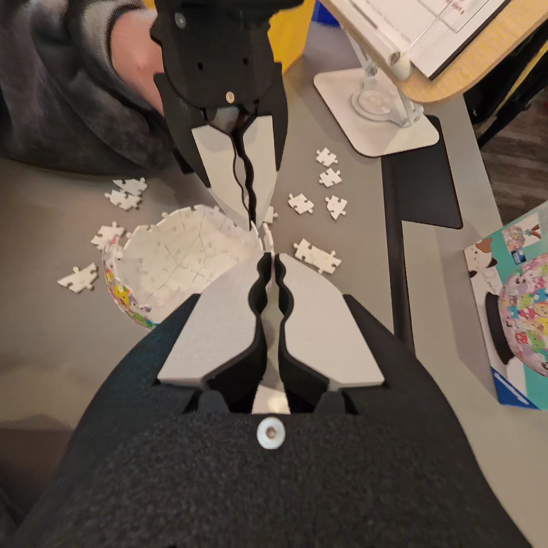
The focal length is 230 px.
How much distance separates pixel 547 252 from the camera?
0.224 metres

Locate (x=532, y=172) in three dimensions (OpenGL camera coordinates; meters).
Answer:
(1.569, 0.617, -1.398)

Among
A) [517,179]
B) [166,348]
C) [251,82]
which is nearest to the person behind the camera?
[166,348]

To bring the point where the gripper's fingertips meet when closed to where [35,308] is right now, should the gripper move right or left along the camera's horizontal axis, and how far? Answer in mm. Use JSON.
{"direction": "left", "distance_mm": 259}

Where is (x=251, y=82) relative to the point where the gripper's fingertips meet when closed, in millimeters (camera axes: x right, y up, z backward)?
(-15, 124, -17)

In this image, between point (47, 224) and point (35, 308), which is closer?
point (35, 308)

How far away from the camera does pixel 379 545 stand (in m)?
0.036

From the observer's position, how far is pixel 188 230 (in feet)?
0.786

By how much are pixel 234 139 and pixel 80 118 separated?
201 millimetres

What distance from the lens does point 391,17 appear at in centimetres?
26.4

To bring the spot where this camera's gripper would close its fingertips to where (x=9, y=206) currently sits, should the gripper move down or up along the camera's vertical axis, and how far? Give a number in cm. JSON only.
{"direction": "up", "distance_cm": 7.6}

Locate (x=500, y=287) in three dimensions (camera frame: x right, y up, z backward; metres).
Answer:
(0.260, -0.016, -0.264)

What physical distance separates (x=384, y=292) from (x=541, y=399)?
6.39 inches

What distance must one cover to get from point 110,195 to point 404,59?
0.390 metres

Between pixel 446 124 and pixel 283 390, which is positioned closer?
pixel 283 390

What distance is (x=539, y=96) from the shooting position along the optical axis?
174.0cm

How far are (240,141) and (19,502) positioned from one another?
345 millimetres

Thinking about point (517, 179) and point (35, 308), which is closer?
point (35, 308)

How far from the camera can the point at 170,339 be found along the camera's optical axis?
7.4 cm

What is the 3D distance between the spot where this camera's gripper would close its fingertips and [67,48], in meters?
0.275

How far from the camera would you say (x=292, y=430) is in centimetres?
5.0

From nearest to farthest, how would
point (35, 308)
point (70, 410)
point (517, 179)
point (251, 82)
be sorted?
point (251, 82), point (70, 410), point (35, 308), point (517, 179)

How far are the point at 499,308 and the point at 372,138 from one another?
0.314 m

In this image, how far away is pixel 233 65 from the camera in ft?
0.500

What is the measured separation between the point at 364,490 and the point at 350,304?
0.187ft

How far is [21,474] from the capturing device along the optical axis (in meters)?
0.197

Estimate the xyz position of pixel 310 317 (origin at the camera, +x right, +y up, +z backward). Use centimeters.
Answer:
(1.3, -1.6, -8.4)
